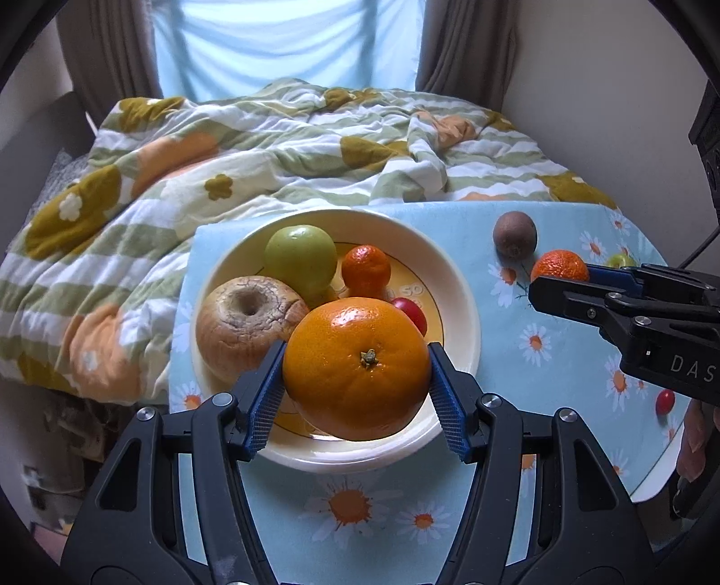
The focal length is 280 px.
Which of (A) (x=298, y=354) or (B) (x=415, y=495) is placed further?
(B) (x=415, y=495)

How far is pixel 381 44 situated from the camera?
103.4 centimetres

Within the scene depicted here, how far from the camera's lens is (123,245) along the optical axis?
0.432 metres

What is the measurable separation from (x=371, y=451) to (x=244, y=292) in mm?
119

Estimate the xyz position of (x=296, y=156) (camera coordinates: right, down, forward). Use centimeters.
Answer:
(-14.6, -28.2, 60.7)

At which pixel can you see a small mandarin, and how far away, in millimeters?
(364,270), 197 millimeters

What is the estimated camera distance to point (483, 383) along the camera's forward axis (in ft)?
0.615

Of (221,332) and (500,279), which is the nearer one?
(221,332)

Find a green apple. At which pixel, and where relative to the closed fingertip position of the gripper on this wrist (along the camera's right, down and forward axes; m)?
(300, 258), offset (-0.038, -0.046, 0.054)

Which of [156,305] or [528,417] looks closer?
[528,417]

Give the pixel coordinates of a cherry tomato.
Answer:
(664, 402)

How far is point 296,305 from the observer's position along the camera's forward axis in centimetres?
15.6

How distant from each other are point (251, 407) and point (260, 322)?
0.070 m

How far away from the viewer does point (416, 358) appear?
93 mm

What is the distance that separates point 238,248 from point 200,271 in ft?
0.207

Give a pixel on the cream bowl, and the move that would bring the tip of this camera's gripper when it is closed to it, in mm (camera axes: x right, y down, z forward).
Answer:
[459,279], offset (76, -32, 69)

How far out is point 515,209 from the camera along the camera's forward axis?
12.36 inches

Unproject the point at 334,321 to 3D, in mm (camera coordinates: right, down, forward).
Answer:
(-8, 16, 95)

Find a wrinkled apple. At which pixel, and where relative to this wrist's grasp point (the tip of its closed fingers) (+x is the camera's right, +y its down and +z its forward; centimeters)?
(244,321), offset (-6.0, -1.0, 0.6)

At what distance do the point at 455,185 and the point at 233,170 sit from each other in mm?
536

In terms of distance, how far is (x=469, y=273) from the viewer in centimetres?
24.9

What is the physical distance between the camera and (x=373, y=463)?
0.410 ft
